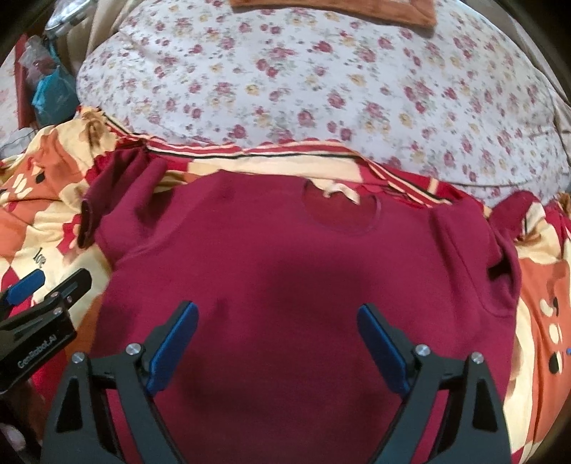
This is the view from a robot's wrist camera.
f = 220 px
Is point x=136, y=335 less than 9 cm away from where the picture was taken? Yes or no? no
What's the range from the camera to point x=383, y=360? 7.8 cm
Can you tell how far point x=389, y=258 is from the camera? 18.6 cm
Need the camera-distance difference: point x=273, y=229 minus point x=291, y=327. 7.0 cm
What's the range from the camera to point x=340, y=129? 29.6 cm
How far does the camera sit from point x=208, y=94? 31.2 cm
